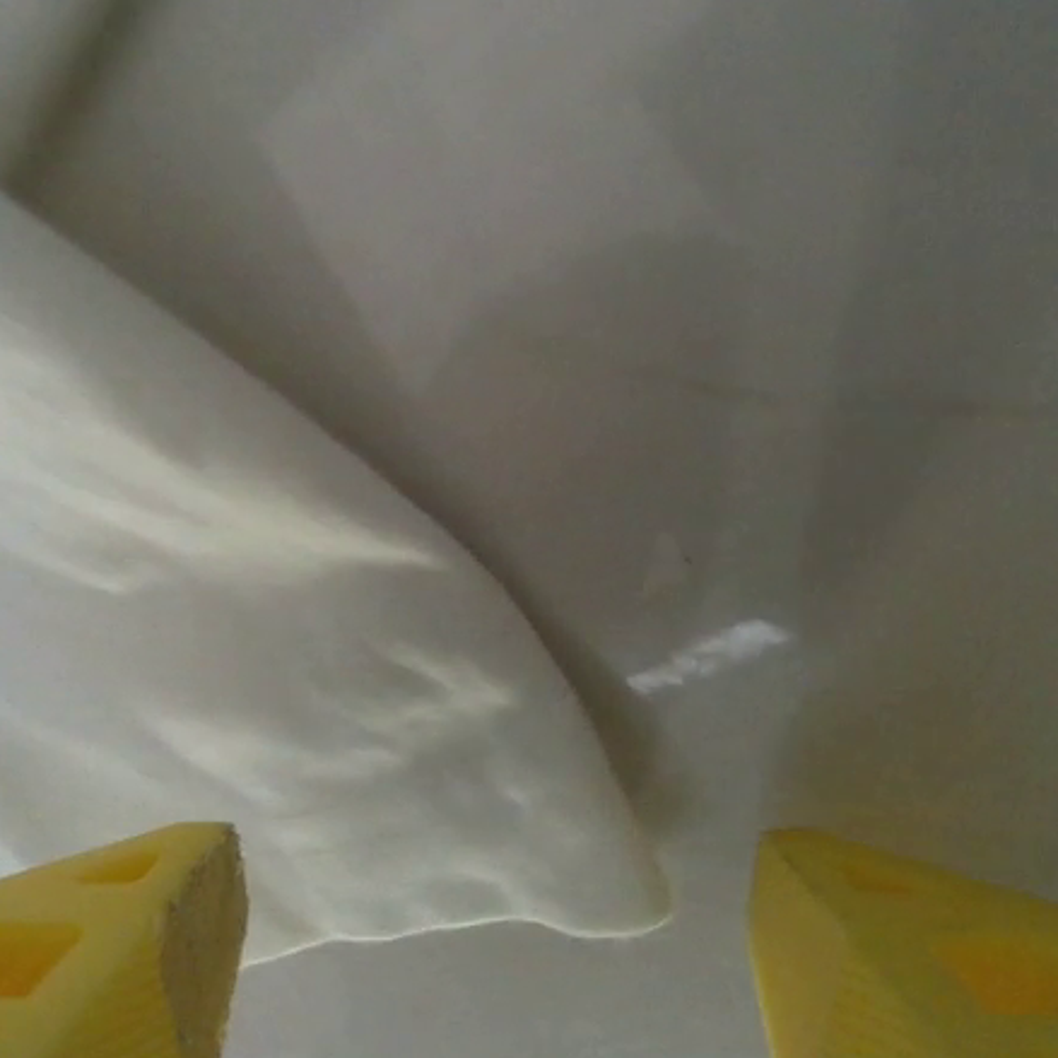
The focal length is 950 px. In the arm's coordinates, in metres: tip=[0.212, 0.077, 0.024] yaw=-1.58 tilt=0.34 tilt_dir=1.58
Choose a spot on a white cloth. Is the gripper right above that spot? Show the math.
White cloth: at (63, 594)
Going straight down, the gripper lands at: (529, 802)
Offset right in the picture ≈ -0.058 m
Offset up in the picture ≈ 0.014 m
Picture right, in the arm's axes = (cos(yaw), sin(yaw)) = (cos(-1.58), sin(-1.58)) = (-0.009, -1.000)
Picture up, in the arm's axes = (-sin(yaw), cos(yaw)) = (1.000, -0.009)
Move = offset right × picture right + offset up × picture up = -0.058 × (-0.009, -1.000) + 0.014 × (1.000, -0.009) = (0.015, 0.058) m
New position = tip + move = (0.212, 0.077) + (0.015, 0.058) = (0.227, 0.135) m
Length of the move = √(0.015² + 0.058²) = 0.060 m
Lined up (within 0.02 m)? 0.060 ≥ 0.02, so no
